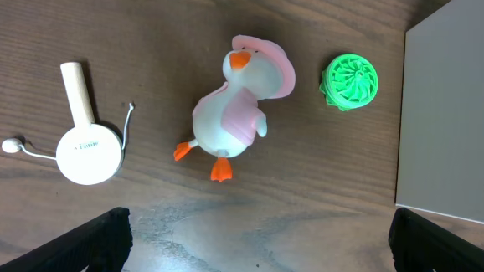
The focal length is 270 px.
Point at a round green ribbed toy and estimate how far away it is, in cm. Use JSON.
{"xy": [348, 87], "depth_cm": 25.2}
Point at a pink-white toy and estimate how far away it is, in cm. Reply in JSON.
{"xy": [229, 119], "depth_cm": 20.6}
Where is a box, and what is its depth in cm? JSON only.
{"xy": [454, 183], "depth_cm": 20.4}
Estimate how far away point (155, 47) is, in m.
0.254
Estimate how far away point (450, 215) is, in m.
0.203
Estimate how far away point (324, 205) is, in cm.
25.8
